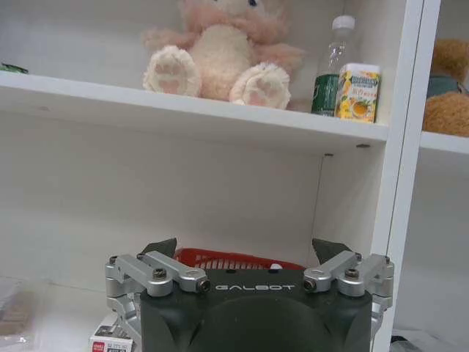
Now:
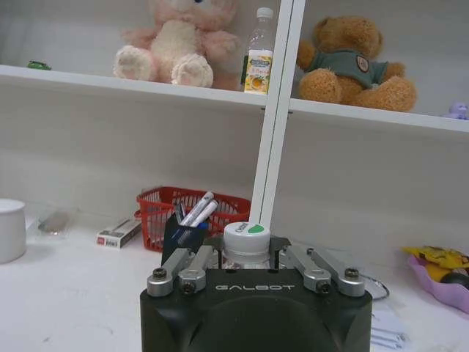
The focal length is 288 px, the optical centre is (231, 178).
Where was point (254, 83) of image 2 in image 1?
[357, 110]
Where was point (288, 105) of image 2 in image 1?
[419, 140]
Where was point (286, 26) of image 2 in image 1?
[415, 30]
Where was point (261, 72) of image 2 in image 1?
[367, 95]
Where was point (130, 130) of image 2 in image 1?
[137, 170]
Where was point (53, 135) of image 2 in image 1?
[20, 175]
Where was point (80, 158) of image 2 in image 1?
[60, 207]
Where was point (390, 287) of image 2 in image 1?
out of view
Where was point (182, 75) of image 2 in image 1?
[253, 92]
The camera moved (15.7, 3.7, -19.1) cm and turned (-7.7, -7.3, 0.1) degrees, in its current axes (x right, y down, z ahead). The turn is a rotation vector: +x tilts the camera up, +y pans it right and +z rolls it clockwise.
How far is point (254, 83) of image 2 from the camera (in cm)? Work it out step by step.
In image 1: (357, 110)
Lens distortion: small
With the camera's turn undone = (357, 110) rotated by (7.7, 7.3, -0.1) degrees = (410, 61)
Shift in x = 410 - 254 = 156 px
Pixels from centre = 410 - 231 = 179 px
Depth = (focal length · move right - pixels from centre · move ahead) / shift = (288 · 15.7 - 179 · (-19.1)) / 156 = (4521.6 - (-3418.9)) / 156 = 7940.5 / 156 = 50.9 cm
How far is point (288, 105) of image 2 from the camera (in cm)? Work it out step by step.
In image 1: (419, 140)
Lens distortion: small
With the camera's turn undone = (419, 140) rotated by (7.7, 7.3, -0.1) degrees = (483, 93)
Shift in x = 483 - 288 = 195 px
Pixels from centre = 483 - 231 = 252 px
Depth = (focal length · move right - pixels from centre · move ahead) / shift = (288 · 15.7 - 252 · (-19.1)) / 195 = (4521.6 - (-4813.2)) / 195 = 9334.8 / 195 = 47.9 cm
